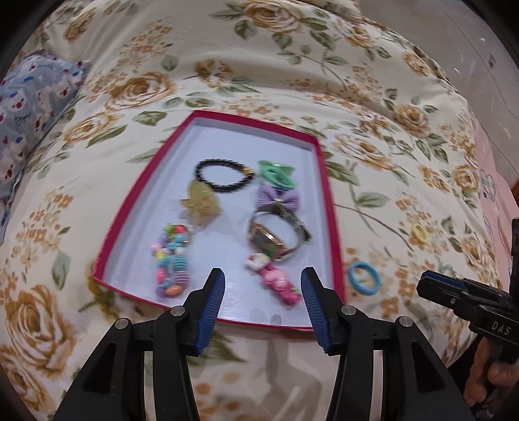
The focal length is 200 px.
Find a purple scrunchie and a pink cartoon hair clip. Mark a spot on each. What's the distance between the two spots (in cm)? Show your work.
Purple scrunchie: pixel (269, 195), depth: about 22.1 cm
Pink cartoon hair clip: pixel (258, 262), depth: about 17.8 cm
Difference across the image: about 6.7 cm
Depth difference = 22.1 - 17.8 = 4.3 cm
Straight-line distance = sqrt(difference across the image^2 + depth difference^2) = sqrt(6.7^2 + 4.3^2) = 8.0 cm
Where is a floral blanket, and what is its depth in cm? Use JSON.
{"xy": [318, 69], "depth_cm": 42.2}
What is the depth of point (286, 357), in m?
0.134
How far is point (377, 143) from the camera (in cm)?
41.2
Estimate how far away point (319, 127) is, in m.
0.380
